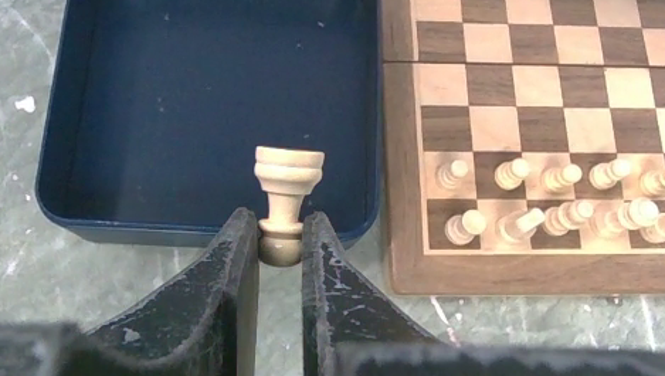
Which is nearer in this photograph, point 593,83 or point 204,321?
point 204,321

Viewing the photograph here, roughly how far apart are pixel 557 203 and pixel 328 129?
0.488 ft

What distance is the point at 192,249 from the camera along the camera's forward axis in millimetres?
375

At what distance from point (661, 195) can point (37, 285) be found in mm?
381

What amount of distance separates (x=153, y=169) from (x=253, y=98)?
78 mm

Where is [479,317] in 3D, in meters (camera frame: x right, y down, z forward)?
(0.090, 0.078, 0.382)

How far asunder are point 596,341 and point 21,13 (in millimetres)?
428

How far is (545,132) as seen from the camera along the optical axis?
38.6 centimetres

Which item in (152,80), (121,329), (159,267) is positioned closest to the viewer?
(121,329)

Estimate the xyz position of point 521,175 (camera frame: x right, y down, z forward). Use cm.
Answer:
(10.7, -0.8, 35.3)

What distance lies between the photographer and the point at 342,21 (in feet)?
1.36

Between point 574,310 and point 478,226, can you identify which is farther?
point 574,310

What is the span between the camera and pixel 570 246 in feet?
1.22

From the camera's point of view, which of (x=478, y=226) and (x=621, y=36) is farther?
(x=621, y=36)

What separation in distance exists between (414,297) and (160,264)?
6.13 inches

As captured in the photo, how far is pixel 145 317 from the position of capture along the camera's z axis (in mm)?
85

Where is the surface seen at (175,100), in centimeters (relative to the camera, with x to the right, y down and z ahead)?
(-10.3, -5.8, 39.4)

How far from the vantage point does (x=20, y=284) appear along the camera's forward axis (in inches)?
14.20

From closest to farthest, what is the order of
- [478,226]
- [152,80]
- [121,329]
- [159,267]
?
1. [121,329]
2. [478,226]
3. [159,267]
4. [152,80]

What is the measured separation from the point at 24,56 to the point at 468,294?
321 mm

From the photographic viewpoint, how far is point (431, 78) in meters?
0.39

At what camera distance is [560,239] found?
37.2 cm

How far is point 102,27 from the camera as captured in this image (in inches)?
15.77
